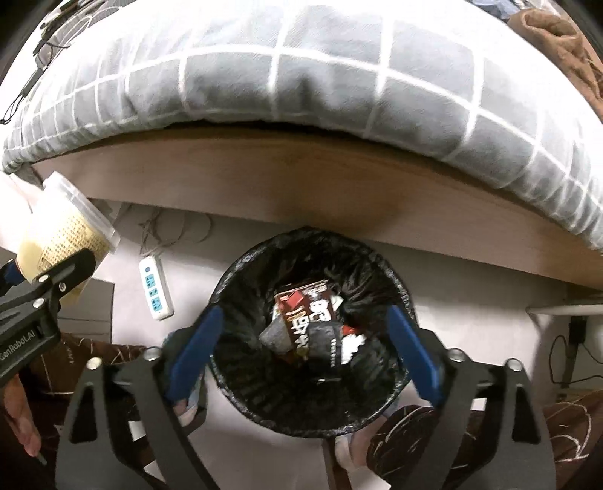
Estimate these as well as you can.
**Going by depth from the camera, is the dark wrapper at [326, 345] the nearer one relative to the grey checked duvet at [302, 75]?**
Nope

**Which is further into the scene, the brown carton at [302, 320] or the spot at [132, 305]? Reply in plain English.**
In terms of distance to the camera, between the brown carton at [302, 320] and the spot at [132, 305] the larger belongs to the spot at [132, 305].

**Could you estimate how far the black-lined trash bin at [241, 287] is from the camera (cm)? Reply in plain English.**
The black-lined trash bin at [241, 287] lies at roughly 32 cm from the camera.

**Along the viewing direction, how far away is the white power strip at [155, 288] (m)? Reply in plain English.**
The white power strip at [155, 288] sits 0.50 m from the camera.

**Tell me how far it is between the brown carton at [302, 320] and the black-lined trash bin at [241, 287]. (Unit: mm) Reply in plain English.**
The estimated distance from the black-lined trash bin at [241, 287] to the brown carton at [302, 320] is 132 mm.

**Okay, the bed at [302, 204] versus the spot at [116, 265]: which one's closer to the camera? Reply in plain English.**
From the camera's viewpoint, the closer of the bed at [302, 204] and the spot at [116, 265] is the bed at [302, 204].

